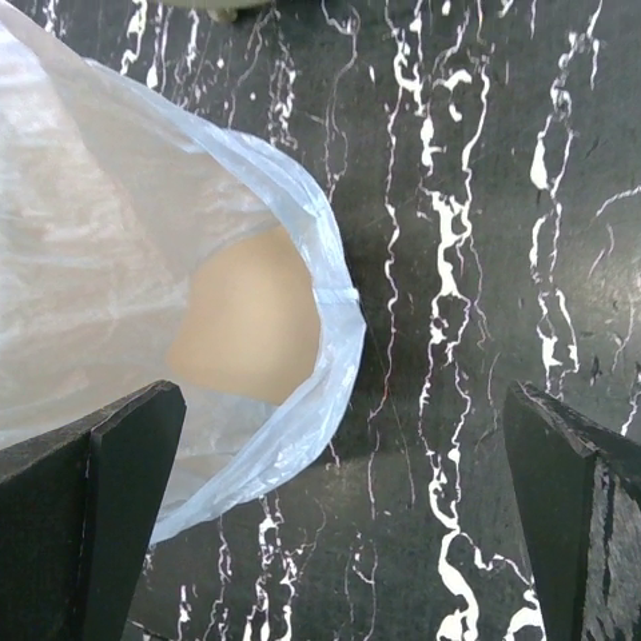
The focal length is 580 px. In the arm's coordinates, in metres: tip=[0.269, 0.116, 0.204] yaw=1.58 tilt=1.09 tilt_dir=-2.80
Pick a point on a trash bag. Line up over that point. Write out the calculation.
Trash bag: at (27, 200)
Where the gripper would land: (535, 394)
Error right in the picture ≈ -0.080 m
Error up in the picture ≈ 0.056 m
Picture right, in the arm's axes = (cos(yaw), sin(yaw)) = (cos(1.58), sin(1.58)) = (-0.009, 1.000)
Picture up, in the arm's axes = (-sin(yaw), cos(yaw)) = (-1.000, -0.009)
Move = error right · picture right + error up · picture up = -0.080 · (-0.009, 1.000) + 0.056 · (-1.000, -0.009) = (-0.055, -0.081) m
Target = tip + move = (0.269, 0.116) + (-0.055, -0.081) = (0.214, 0.035) m
Length of the move = √((-0.055)² + (-0.081)²) = 0.098 m
Lined up before the move (within 0.02 m)? 0.098 ≥ 0.02, so no
